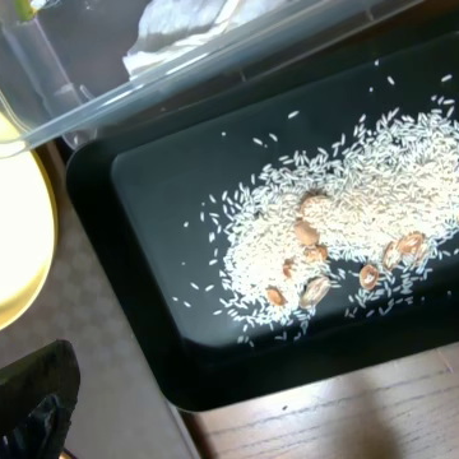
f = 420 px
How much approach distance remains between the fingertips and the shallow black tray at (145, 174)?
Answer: Still 194mm.
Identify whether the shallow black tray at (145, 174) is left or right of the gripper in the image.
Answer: Left, judging by the image.
